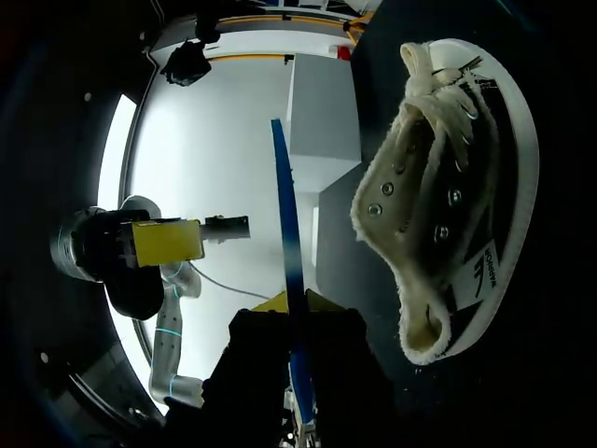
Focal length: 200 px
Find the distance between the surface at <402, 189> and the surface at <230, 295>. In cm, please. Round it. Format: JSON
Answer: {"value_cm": 178}
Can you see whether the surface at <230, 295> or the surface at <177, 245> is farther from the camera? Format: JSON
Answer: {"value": "surface at <230, 295>"}
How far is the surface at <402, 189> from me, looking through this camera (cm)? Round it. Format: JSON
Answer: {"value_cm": 13}
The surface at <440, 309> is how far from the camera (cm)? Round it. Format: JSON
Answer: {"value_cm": 8}
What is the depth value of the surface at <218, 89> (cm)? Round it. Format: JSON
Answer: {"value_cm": 148}
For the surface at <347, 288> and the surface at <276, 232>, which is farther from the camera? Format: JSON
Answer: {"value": "surface at <276, 232>"}
